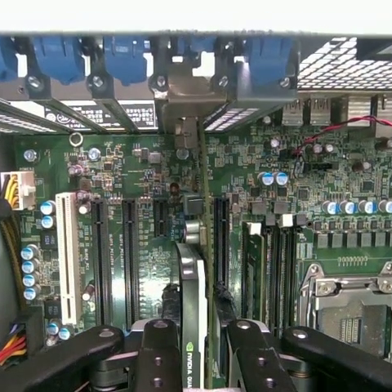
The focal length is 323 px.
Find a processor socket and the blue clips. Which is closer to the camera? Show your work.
Processor socket: at (350, 306), depth ≈ 22.9 cm
Blue clips: at (127, 53), depth ≈ 9.0 cm
Depths: 9.0 < 22.9
Closer: blue clips
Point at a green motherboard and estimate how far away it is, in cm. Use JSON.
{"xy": [327, 176], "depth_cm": 22.1}
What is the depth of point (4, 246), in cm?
21.0
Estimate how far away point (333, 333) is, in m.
0.231
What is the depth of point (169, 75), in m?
0.104
